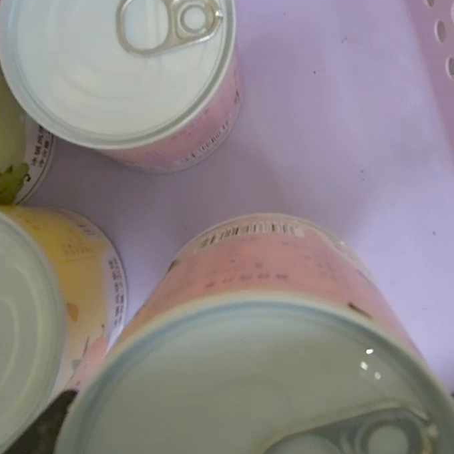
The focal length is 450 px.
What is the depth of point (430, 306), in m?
0.189
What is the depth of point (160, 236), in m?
0.193
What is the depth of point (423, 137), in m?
0.198
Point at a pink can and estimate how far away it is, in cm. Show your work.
Pixel: (255, 386)
Edges: (77, 395), (450, 395)
Size in the image = 450 - 77 = 373 px
Physical size ~ 5.8 cm
Distance from the camera = focal length * physical size / size in the image = 450 * 5.8 / 373 = 7.0 cm
